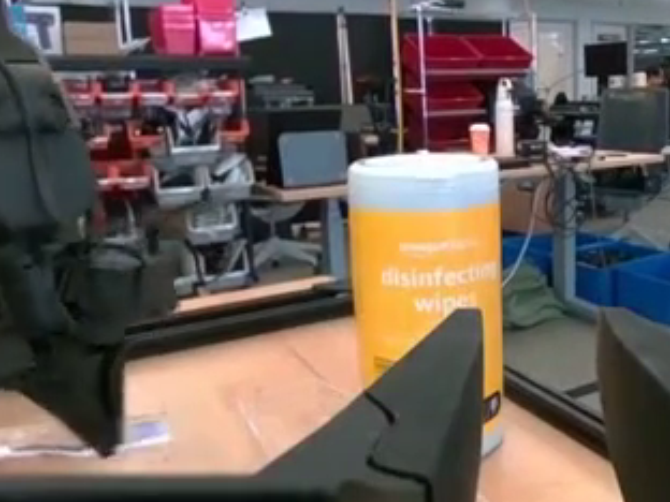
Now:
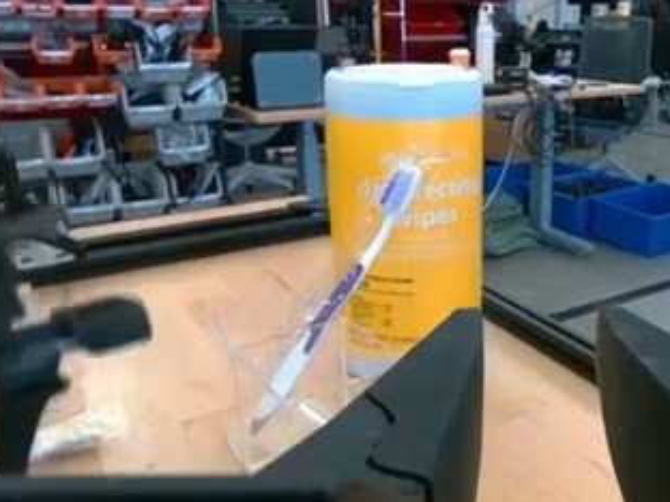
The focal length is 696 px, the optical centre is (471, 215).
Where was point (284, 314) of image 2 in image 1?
[311, 398]
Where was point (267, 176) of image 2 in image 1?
[292, 252]
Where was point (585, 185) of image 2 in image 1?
[607, 254]
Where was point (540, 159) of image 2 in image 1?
[562, 230]
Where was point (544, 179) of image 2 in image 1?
[567, 249]
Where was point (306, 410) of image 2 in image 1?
hidden
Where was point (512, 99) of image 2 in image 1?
[532, 172]
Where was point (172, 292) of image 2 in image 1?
[200, 377]
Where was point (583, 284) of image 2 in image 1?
hidden
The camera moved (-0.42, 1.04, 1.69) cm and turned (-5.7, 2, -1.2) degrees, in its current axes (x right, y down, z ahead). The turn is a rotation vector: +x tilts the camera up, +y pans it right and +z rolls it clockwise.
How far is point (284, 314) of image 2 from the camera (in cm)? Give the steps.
Match in image 1: (311, 398)
Lens distortion: small
Without the rotation = (311, 398) rotated by (5.7, -2, 1.2) degrees = (286, 323)
Parallax in y = 323 - 314 = 9 px, too small to triangulate
Depth by eye ≈ 58.9 cm
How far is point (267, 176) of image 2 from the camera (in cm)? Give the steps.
Match in image 1: (292, 252)
Lens distortion: small
Without the rotation = (292, 252) rotated by (5.7, -2, 1.2) degrees = (266, 179)
Parallax in y = 179 - 176 = 3 px, too small to triangulate
Depth by eye ≈ 362.0 cm
